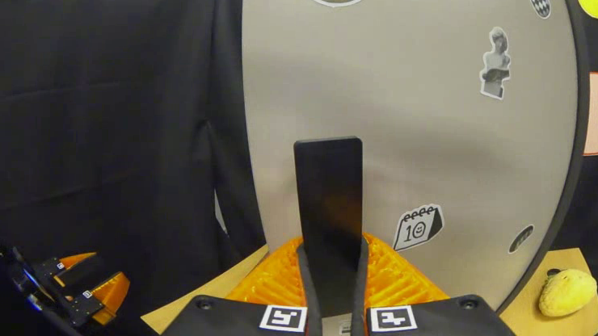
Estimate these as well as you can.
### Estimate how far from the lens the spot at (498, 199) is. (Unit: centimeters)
16.0 cm

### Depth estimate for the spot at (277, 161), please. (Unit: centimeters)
13.9 cm

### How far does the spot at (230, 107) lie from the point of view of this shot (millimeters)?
375 mm

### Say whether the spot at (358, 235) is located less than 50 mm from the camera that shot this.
No

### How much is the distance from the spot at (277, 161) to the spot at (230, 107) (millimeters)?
272 mm

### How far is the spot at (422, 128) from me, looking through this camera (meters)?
0.141 m

